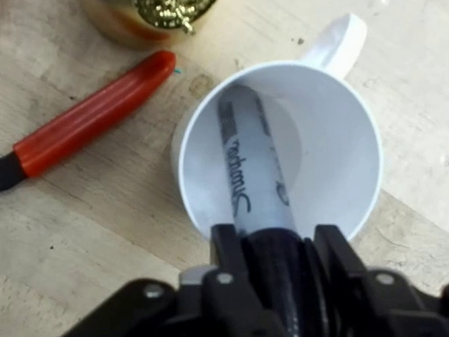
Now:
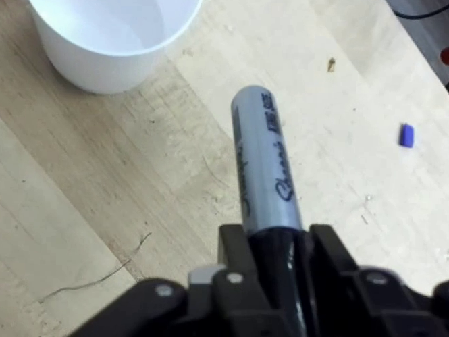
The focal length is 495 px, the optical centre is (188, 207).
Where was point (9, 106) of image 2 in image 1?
[178, 253]
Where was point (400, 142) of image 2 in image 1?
out of view
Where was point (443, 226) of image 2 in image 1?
out of view
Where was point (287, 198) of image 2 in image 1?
moved
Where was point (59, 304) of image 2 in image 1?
out of view
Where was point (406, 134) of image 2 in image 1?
out of view
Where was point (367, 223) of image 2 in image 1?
out of view
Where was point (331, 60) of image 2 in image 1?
out of view
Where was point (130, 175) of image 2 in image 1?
hidden
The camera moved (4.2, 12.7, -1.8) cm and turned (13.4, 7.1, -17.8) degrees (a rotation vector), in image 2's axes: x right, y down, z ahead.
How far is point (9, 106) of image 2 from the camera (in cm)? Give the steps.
Same point in image 1: (178, 253)
Lens distortion: small
Corrected for the turn = (178, 253) rotated by (-13.4, -7.1, 17.8) degrees = (82, 359)
Disparity in y = 359 - 106 = 253 px
Pixels from centre = 359 - 207 = 152 px
Depth = (focal length * move down - pixels from centre * move ahead) / disparity = (495 * 12.7 - 152 * (-1.8)) / 253 = (6286.5 - (-273.6)) / 253 = 6560.1 / 253 = 25.9 cm
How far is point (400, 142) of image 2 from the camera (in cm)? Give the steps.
Same point in image 1: out of view, so can't triangulate
Depth ~ 30.9 cm
